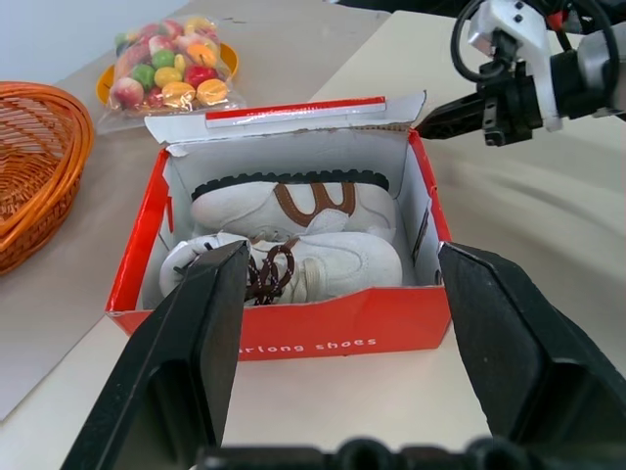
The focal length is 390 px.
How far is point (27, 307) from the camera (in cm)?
31.5
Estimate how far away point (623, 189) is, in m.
0.326
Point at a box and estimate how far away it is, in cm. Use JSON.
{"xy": [346, 134], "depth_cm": 29.4}
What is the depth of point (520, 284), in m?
0.072
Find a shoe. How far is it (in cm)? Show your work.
Location: (268, 211)
Edge pixels: (191, 210), (394, 212)
Apparent size = sqrt((394 - 191)^2 + (212 - 210)^2) = 203 px
Real size ≈ 15.4 cm
Depth = focal length * real size / apparent size = 390 * 15.4 / 203 = 29.6 cm
